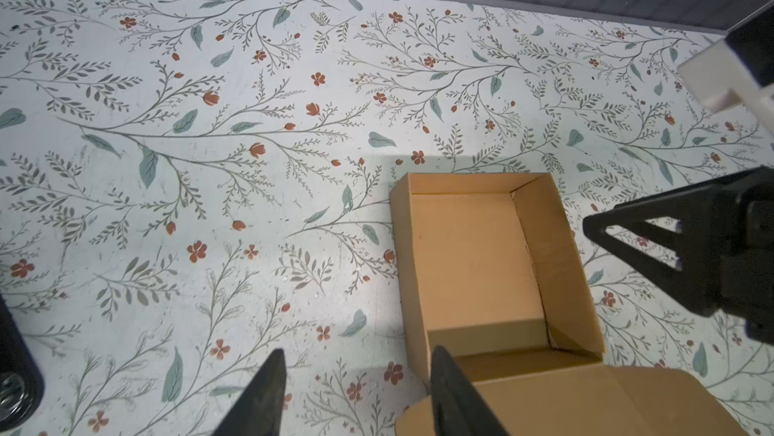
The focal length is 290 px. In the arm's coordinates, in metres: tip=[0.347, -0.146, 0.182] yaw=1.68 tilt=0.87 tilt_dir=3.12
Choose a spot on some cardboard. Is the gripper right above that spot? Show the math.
Cardboard: pixel (497, 301)
Going straight down, the gripper lands at: (323, 342)
Error right in the picture ≈ 0.168 m
Error up in the picture ≈ 0.032 m
Picture right, in the arm's axes = (cos(yaw), sin(yaw)) = (cos(1.68), sin(1.68)) = (-0.109, 0.994)
Picture up, in the arm's axes = (-sin(yaw), cos(yaw)) = (-0.994, -0.109)
Move = error right * picture right + error up * picture up = 0.168 * (-0.109, 0.994) + 0.032 * (-0.994, -0.109) = (-0.050, 0.164) m
Goal = tip + move = (0.347, -0.146) + (-0.050, 0.164) = (0.297, 0.018) m
Distance to move = sqrt((-0.050)^2 + 0.164^2) = 0.171 m
Lined up (within 0.02 m)? 0.171 >= 0.02, so no
